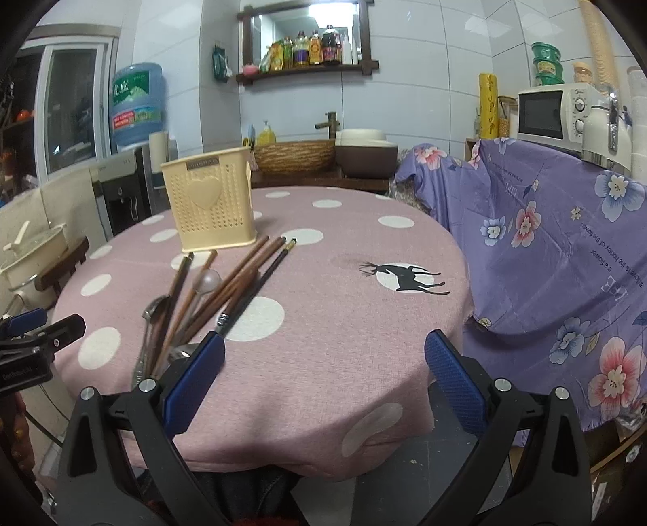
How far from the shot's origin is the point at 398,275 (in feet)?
0.964

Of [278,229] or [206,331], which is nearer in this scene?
[206,331]

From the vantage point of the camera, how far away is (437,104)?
103.8 cm

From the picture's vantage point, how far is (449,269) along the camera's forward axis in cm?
30.1

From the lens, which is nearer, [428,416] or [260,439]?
[260,439]

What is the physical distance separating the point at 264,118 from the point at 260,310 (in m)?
1.316

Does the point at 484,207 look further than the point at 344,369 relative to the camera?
Yes

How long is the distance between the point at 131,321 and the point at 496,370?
936 millimetres

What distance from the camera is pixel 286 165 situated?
92.8 centimetres

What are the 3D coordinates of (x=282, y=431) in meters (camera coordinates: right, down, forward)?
(-0.027, 0.111, 0.132)

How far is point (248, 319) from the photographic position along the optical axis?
0.234m

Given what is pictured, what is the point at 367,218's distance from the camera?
48.5 centimetres

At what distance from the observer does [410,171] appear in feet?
2.619

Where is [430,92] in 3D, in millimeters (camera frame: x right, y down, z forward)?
(571, -901, 1014)

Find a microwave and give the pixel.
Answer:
[545, 115]

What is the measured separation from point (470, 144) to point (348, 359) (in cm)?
137.6

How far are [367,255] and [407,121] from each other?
113.8cm

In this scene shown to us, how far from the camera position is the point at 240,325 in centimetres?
22.5

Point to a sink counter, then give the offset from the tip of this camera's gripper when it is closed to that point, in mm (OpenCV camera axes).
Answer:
[319, 161], offset (-21, -440, 822)

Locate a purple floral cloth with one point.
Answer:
[566, 251]
